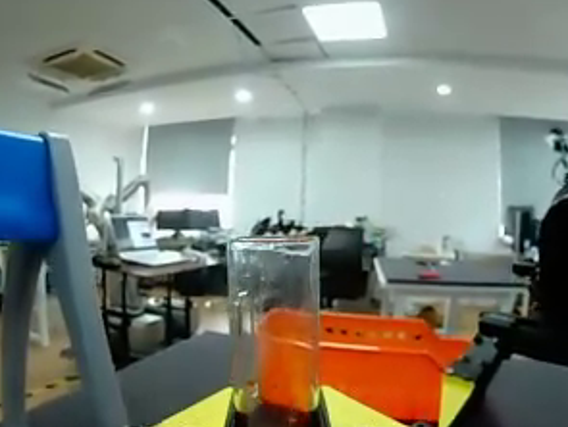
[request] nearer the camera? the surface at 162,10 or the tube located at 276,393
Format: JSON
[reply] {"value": "tube located at 276,393"}
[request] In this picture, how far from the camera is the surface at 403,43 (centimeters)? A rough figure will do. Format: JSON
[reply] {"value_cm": 338}
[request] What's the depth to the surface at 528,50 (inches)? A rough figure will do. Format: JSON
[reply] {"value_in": 120}
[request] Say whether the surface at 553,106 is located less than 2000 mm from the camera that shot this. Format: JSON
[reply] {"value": false}
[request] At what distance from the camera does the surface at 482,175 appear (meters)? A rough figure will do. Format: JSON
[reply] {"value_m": 4.84}
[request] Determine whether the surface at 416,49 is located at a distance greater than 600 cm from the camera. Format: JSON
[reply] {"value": false}
